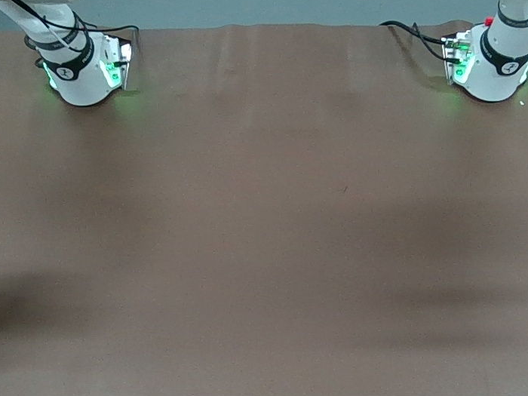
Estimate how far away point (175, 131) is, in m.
1.262
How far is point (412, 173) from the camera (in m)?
1.208
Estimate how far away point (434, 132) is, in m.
1.250
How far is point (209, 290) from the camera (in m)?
1.122
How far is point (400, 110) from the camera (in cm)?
128.2
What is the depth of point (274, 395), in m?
1.031
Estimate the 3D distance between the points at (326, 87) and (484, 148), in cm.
42.6
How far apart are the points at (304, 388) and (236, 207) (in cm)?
44.7
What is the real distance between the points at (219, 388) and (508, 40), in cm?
99.0
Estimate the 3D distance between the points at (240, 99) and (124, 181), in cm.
36.3
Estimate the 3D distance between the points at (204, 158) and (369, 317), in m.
0.560
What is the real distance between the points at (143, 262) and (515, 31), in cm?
96.8
